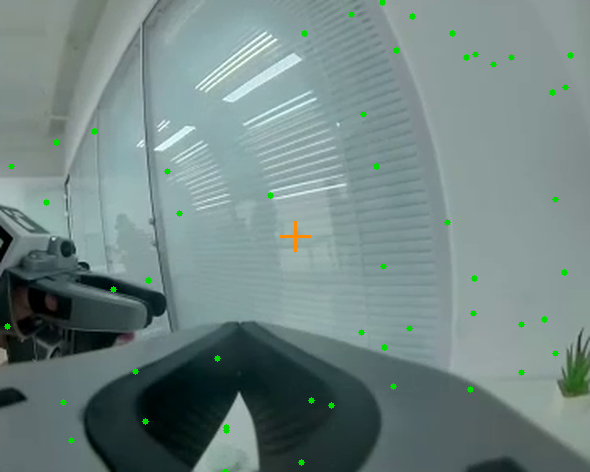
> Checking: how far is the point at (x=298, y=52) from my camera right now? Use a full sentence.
The estimated depth of the point at (x=298, y=52) from the camera is 52.0 cm.
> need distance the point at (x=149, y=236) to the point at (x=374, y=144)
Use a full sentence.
The direct distance between the point at (x=149, y=236) and the point at (x=374, y=144) works out to 106.4 cm.
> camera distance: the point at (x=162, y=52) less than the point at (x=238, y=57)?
no
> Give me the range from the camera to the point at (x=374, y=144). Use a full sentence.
The camera sees the point at (x=374, y=144) at a depth of 48.3 cm.
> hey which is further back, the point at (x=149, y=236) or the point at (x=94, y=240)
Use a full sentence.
Seen from the camera, of the point at (x=149, y=236) and the point at (x=94, y=240) the further one is the point at (x=94, y=240).
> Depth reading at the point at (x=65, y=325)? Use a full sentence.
The point at (x=65, y=325) appears at a camera distance of 13.1 cm.
